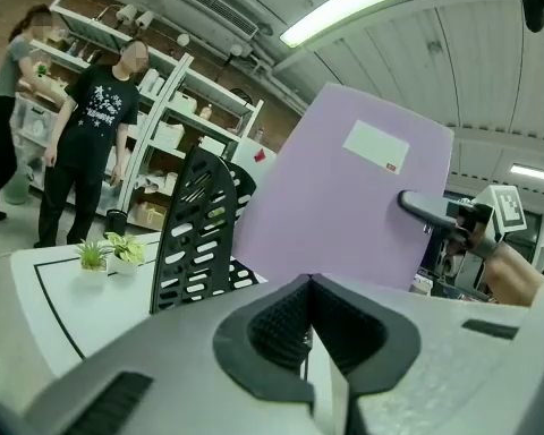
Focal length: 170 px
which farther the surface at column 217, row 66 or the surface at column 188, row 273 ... The surface at column 217, row 66.
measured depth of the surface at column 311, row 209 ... 0.20 meters.
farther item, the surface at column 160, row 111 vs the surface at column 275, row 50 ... The surface at column 275, row 50.
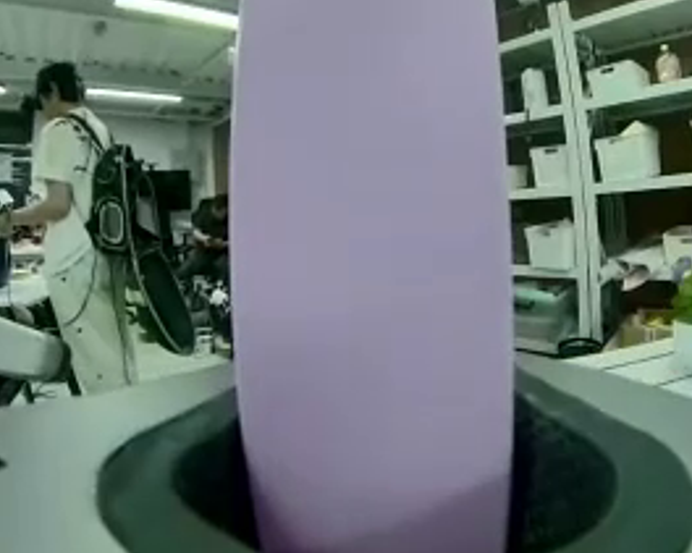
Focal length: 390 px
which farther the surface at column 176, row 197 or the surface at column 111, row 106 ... The surface at column 176, row 197.
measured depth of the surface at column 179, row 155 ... 6.59 meters.
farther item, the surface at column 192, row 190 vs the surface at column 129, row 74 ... The surface at column 192, row 190.
